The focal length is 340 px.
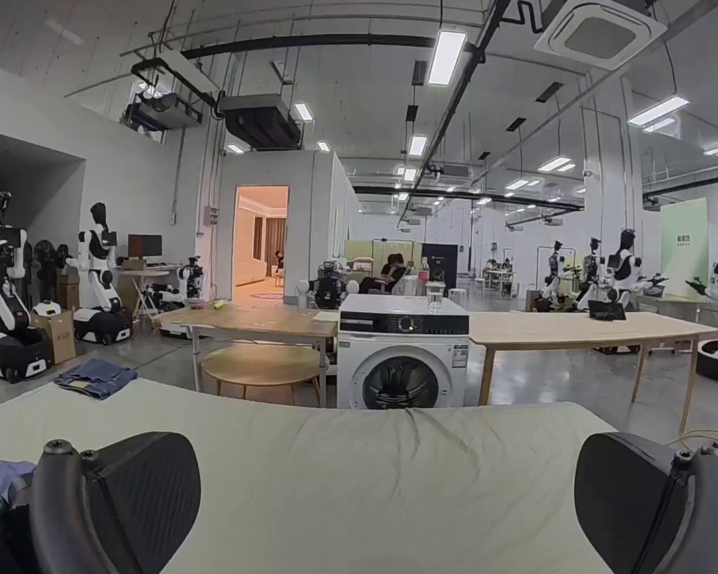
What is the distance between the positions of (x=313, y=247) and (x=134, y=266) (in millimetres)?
3291

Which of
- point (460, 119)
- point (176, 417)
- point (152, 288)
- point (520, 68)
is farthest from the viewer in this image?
point (460, 119)

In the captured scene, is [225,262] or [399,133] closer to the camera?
[225,262]

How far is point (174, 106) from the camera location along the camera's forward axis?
443.5cm

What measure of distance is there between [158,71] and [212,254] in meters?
3.590

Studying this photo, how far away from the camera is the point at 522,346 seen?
4.484 feet

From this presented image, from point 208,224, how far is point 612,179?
7.969 meters

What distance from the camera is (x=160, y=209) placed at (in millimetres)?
5514

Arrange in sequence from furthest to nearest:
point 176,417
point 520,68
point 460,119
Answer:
point 460,119 > point 520,68 > point 176,417

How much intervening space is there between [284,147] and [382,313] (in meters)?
5.767

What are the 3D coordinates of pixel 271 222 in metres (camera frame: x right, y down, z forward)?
(-1.839, -1.340, 6.800)

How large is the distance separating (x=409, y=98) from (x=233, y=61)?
13.904 ft

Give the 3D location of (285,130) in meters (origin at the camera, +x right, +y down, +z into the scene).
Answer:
(-1.355, -2.796, 5.527)

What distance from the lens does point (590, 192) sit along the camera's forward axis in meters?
5.495

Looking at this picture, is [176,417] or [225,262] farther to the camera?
[225,262]

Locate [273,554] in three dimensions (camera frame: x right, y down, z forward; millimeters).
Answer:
(-157, 463, 452)

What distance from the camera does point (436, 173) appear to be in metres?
7.979

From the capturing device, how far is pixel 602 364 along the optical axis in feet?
10.122

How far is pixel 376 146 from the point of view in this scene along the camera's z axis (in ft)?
27.636

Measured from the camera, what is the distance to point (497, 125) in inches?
314.37

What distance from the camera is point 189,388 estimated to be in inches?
93.01

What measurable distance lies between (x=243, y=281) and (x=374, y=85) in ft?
17.311

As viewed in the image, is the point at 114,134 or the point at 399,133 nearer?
the point at 114,134
